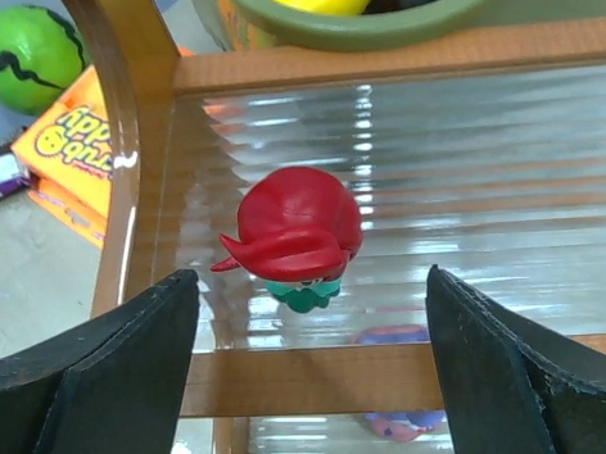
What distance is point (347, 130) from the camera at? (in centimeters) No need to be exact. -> Point (347, 130) appears at a camera distance of 20 cm.
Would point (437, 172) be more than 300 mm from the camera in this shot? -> No.
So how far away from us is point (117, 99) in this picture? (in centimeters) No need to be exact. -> From the lens, point (117, 99) is about 17 cm away.
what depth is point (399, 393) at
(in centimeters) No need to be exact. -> The camera sees point (399, 393) at a depth of 15 cm.
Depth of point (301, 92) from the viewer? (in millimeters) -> Looking through the camera, point (301, 92) is about 205 mm away.
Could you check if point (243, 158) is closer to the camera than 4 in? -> No.
